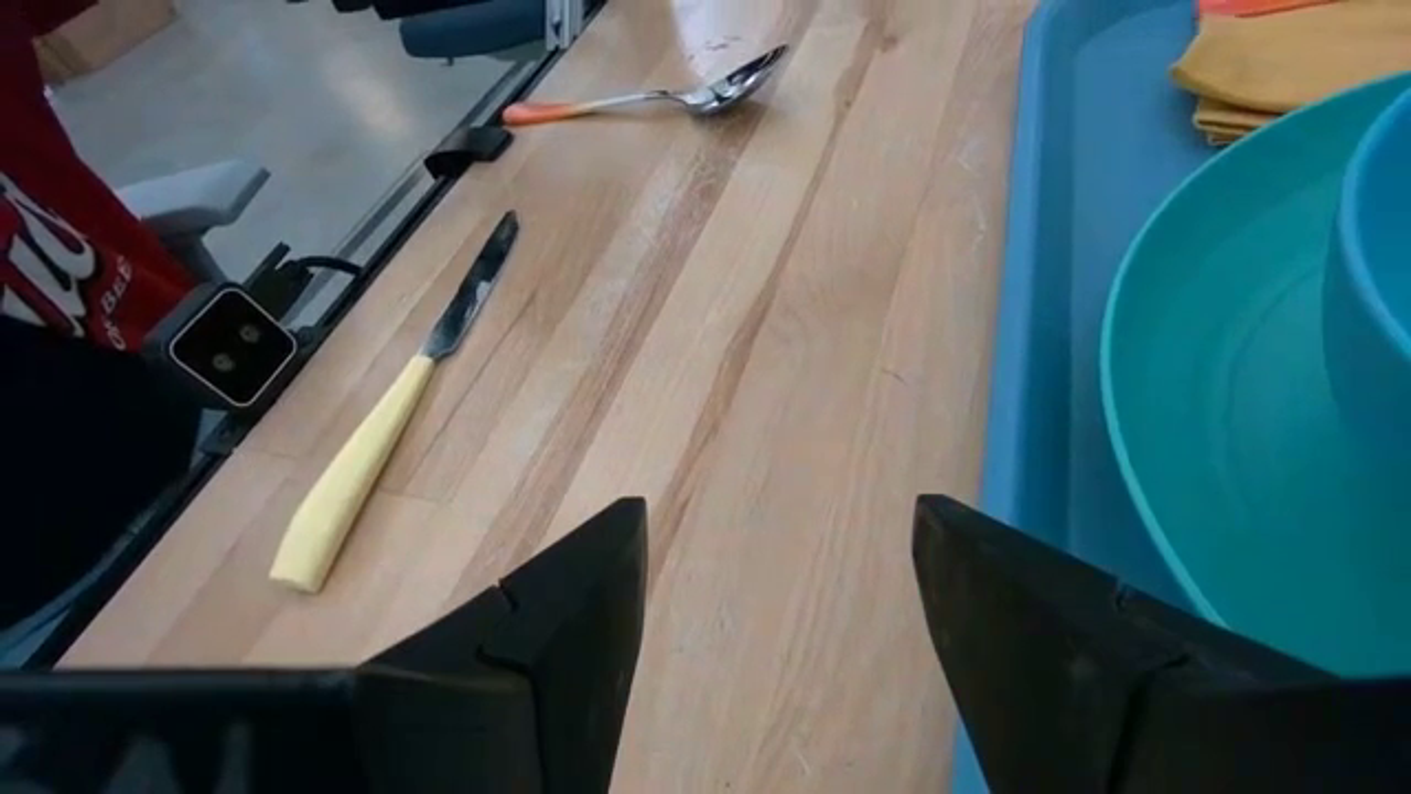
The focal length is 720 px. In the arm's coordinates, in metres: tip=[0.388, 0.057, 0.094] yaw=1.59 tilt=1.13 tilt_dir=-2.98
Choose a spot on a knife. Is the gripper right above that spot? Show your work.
Knife: pixel (389, 431)
Going straight down, the gripper lands at: (864, 732)
Offset right in the picture ≈ -0.173 m
Offset up in the picture ≈ 0.129 m
Picture right, in the arm's axes = (cos(yaw), sin(yaw)) = (cos(1.59), sin(1.59)) = (-0.019, 1.000)
Picture up, in the arm's axes = (-sin(yaw), cos(yaw)) = (-1.000, -0.019)
Move = offset right · picture right + offset up · picture up = -0.173 · (-0.019, 1.000) + 0.129 · (-1.000, -0.019) = (-0.126, -0.175) m
New position = tip + move = (0.388, 0.057) + (-0.126, -0.175) = (0.262, -0.118) m
Length of the move = √((-0.126)² + (-0.175)²) = 0.216 m
Lined up (within 0.02 m)? 0.216 ≥ 0.02, so no
